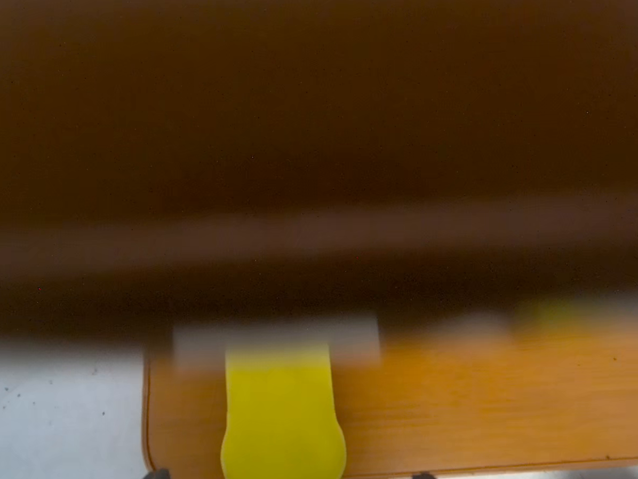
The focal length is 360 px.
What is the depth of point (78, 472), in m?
0.142
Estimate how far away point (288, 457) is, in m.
0.114
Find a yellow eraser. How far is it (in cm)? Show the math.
Location: (281, 450)
Edge pixels: (227, 426), (336, 419)
Span in the image = sqrt((336 - 227)^2 + (426 - 419)^2) = 109 px
True span: about 3.5 cm
Distance from the camera = focal length * true span / span in the image = 360 * 3.5 / 109 = 11.6 cm
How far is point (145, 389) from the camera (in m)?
0.139
